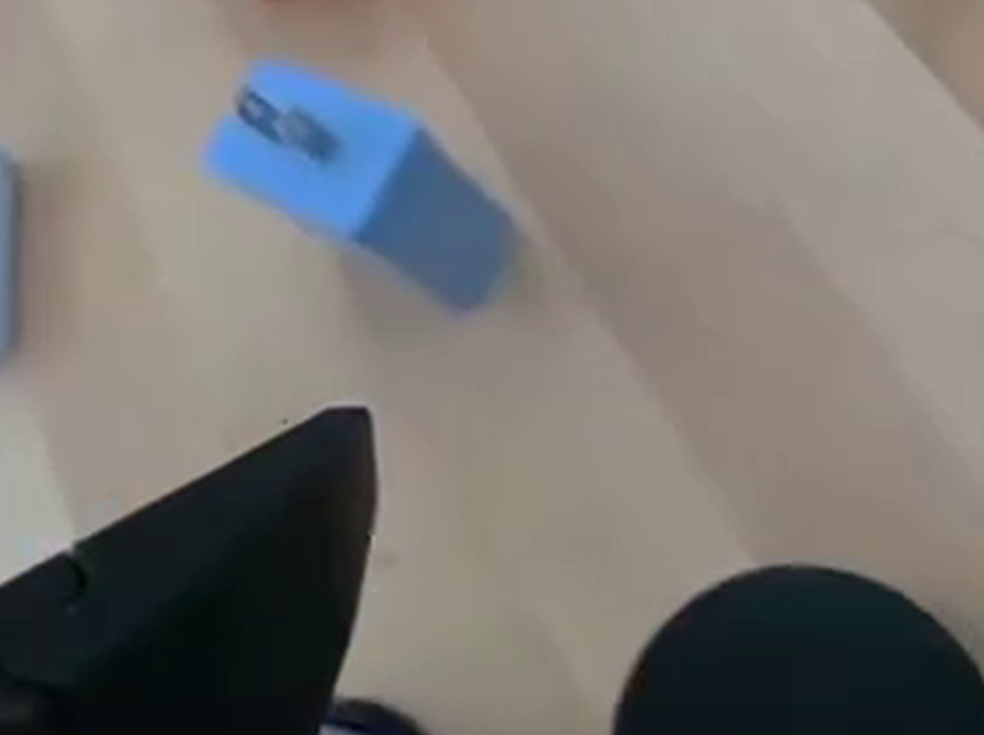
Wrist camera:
### Would a ruler show the pale-blue cube at x=316, y=145 as wider than 6 centimeters?
Nope.

### Estimate the camera's range to the pale-blue cube at x=316, y=145. Answer in centimeters. Roughly is fine.
Approximately 23 centimeters.

